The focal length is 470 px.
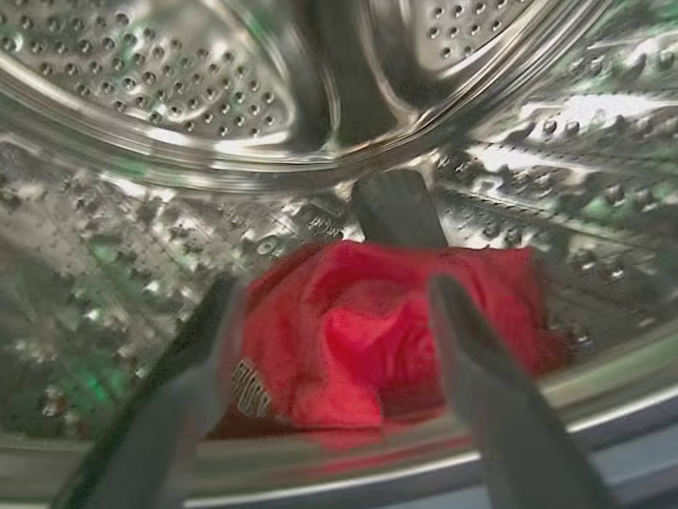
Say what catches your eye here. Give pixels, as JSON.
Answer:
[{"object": "drum", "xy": [121, 72]}]

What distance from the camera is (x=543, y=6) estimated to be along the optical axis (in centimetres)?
33.6

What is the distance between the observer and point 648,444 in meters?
0.14

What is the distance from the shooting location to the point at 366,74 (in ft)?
1.18

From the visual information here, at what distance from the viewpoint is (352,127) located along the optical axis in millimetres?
392

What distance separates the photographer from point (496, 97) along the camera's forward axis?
35.4 centimetres

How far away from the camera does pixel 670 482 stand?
5.17 inches

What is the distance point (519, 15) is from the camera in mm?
339

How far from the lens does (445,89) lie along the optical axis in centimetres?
37.3
